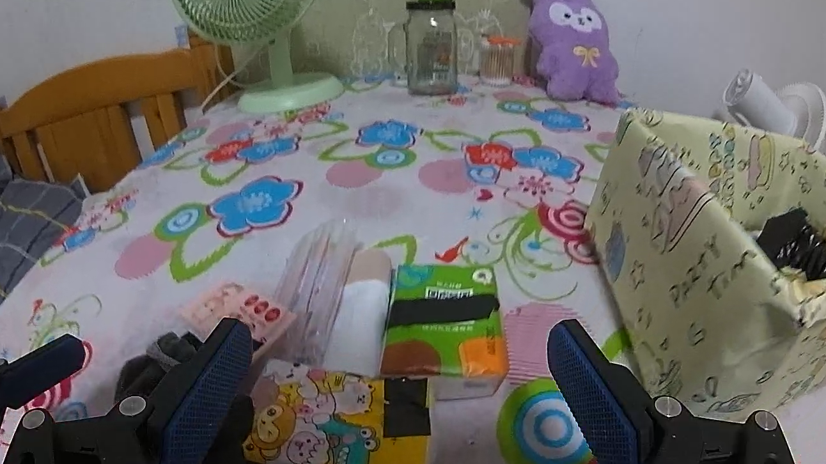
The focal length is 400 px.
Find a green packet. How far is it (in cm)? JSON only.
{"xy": [464, 358], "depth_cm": 15.4}
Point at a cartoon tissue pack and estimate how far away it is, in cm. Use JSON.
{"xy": [332, 433], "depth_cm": 12.7}
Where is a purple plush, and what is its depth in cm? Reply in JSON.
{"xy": [578, 64], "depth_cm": 50.7}
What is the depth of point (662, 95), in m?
0.646
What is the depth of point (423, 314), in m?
0.179
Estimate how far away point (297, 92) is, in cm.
54.9
